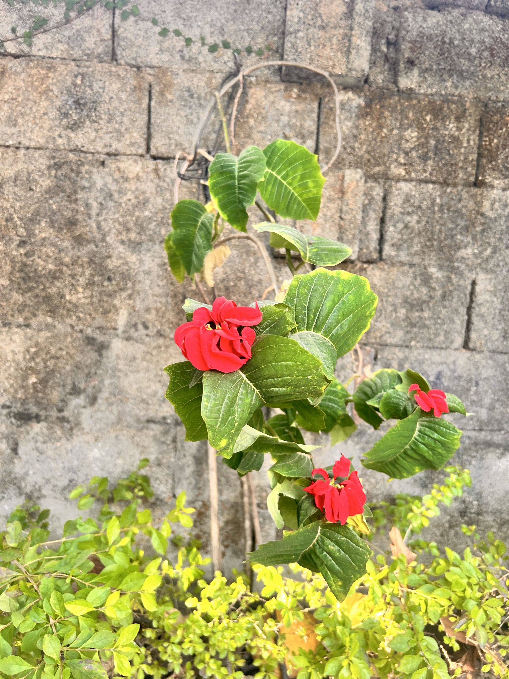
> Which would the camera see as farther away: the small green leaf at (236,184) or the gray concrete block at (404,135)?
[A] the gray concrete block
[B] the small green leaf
A
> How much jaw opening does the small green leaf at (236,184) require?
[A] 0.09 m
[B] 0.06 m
A
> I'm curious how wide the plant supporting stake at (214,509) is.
0.02 m
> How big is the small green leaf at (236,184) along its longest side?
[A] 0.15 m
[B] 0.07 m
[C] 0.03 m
A
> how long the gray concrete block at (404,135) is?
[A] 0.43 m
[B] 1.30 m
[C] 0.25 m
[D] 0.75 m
A
